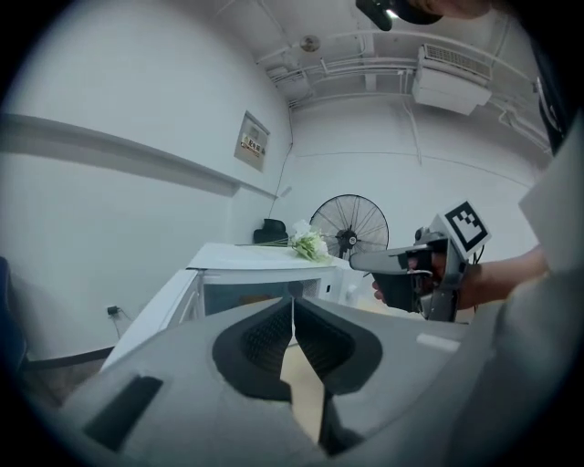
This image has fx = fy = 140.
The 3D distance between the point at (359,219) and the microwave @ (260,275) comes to 1.12 m.
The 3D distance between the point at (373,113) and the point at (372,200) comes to 1.26 m.
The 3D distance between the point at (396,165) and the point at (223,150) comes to 1.86 m.
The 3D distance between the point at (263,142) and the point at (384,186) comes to 1.50 m.
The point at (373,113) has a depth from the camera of 1.37 m.
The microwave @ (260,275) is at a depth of 0.27 m.
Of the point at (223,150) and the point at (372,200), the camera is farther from the point at (372,200).
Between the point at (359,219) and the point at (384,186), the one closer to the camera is the point at (359,219).
